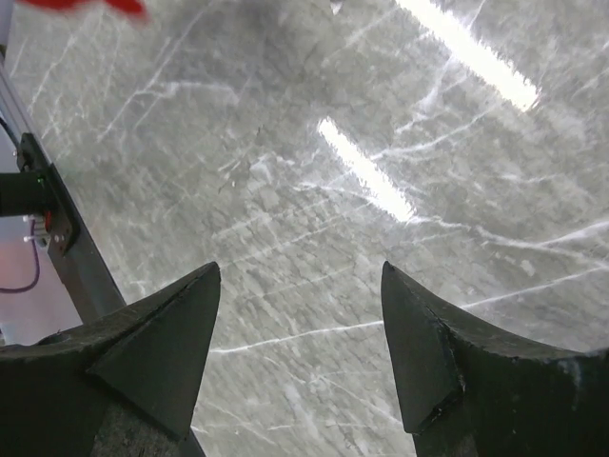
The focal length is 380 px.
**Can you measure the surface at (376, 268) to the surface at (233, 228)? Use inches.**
~5.5 inches

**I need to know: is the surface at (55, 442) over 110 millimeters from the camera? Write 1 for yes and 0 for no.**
0

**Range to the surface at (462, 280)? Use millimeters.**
~223 millimeters

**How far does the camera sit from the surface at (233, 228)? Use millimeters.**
~334 millimeters

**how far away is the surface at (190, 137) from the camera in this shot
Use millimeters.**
~353 millimeters

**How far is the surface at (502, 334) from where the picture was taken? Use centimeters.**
~8.0 centimeters

